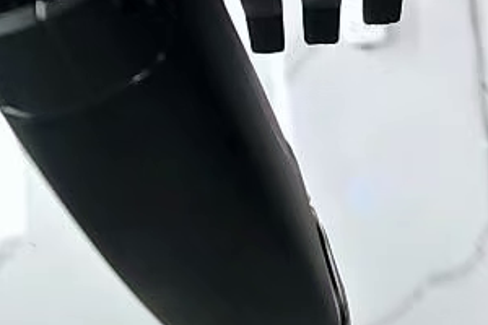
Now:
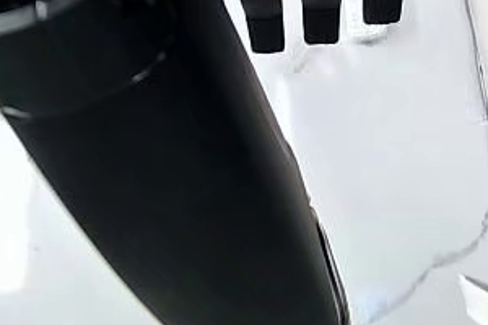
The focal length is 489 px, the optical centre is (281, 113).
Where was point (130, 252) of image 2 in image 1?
on the gripper
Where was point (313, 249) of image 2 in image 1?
on the gripper
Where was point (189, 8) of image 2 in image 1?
on the gripper
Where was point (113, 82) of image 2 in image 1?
on the gripper
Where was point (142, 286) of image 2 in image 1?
on the gripper
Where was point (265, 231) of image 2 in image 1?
on the gripper
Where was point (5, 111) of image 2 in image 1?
on the gripper
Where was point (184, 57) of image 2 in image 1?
on the gripper
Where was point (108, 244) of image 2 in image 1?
on the gripper
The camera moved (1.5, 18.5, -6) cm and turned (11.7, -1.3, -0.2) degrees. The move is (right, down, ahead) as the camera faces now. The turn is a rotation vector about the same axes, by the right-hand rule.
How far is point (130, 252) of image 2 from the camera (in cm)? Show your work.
Same point in image 1: it moves with the camera, so can't triangulate
Estimated depth ~ 6.7 cm
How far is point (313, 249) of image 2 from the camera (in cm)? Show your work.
Same point in image 1: it moves with the camera, so can't triangulate
Estimated depth ~ 8.1 cm
